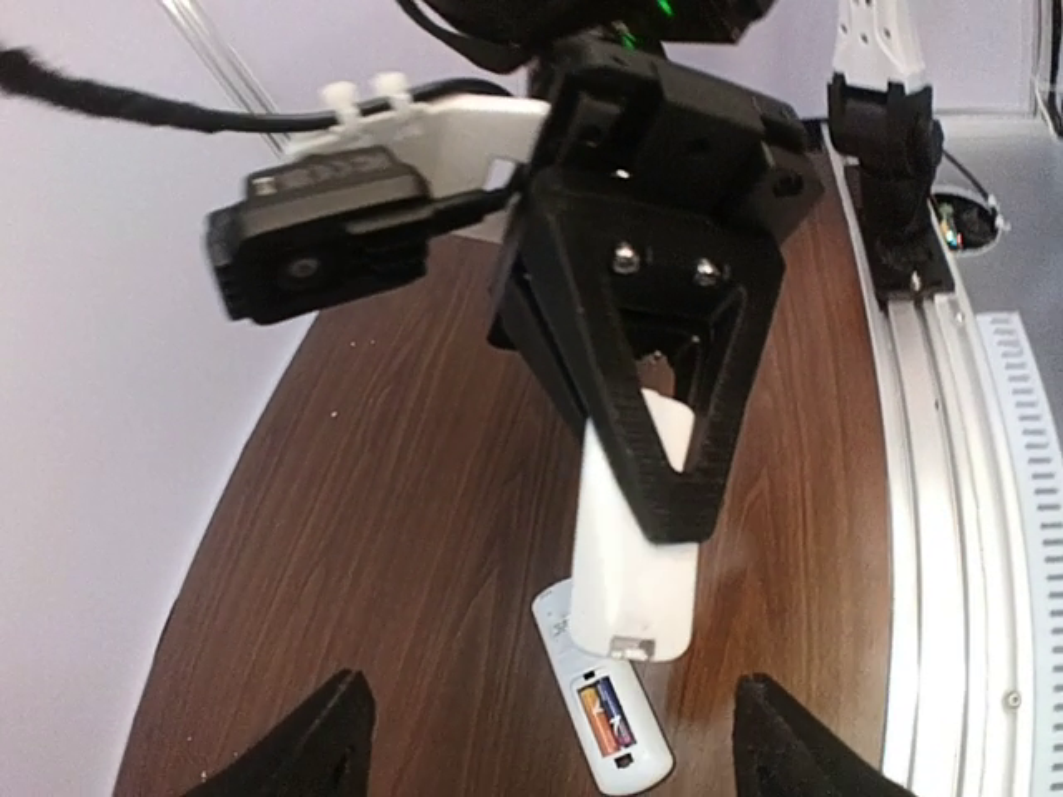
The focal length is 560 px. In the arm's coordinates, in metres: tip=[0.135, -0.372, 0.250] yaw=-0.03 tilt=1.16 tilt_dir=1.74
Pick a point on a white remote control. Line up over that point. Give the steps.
White remote control: at (622, 739)
Where the gripper would land: (728, 762)
Offset right in the picture ≈ -0.056 m
Offset up in the picture ≈ 0.018 m
Picture right, in the arm's axes = (cos(yaw), sin(yaw)) = (cos(-0.03), sin(-0.03)) = (1.000, -0.030)
Picture up, in the arm's axes = (-sin(yaw), cos(yaw)) = (0.030, 1.000)
Move = offset right × picture right + offset up × picture up = -0.056 × (1.000, -0.030) + 0.018 × (0.030, 1.000) = (-0.055, 0.020) m
Target = tip + move = (0.135, -0.372) + (-0.055, 0.020) = (0.080, -0.352) m
Distance to move = √((-0.055)² + 0.020²) = 0.059 m
Lined up before the move (within 0.02 m)? 0.059 ≥ 0.02, so no
